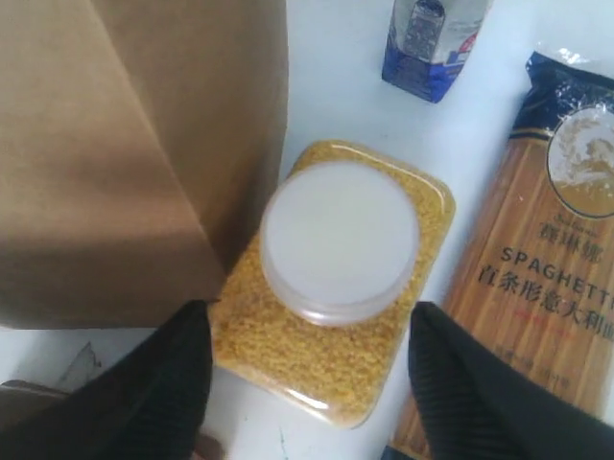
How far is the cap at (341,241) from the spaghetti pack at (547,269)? About 16.5 cm.
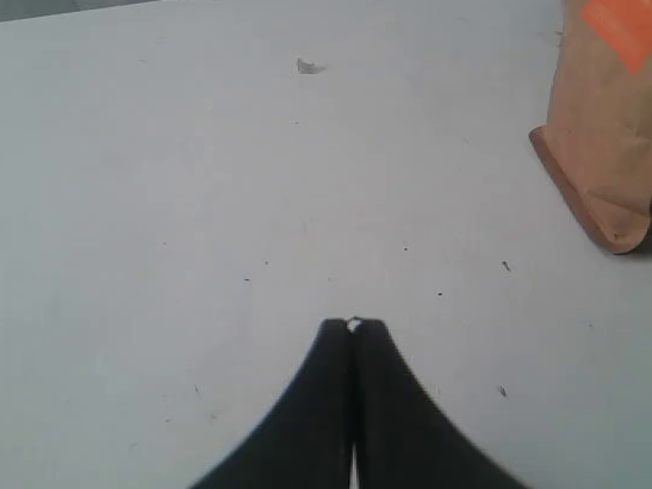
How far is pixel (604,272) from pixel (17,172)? About 40.6 cm.
